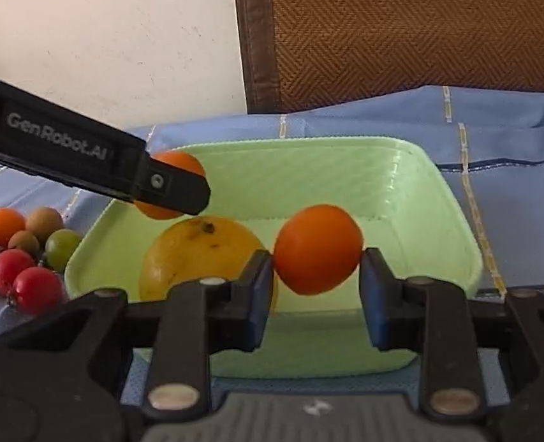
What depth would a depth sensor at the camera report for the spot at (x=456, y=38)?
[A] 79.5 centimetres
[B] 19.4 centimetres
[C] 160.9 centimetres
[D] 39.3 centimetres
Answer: D
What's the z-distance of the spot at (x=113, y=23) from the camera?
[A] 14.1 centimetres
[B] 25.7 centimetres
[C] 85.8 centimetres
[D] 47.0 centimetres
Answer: D
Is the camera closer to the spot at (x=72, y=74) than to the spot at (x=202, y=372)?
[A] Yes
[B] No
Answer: B
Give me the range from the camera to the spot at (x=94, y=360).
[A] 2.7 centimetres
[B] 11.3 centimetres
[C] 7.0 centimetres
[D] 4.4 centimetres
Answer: C
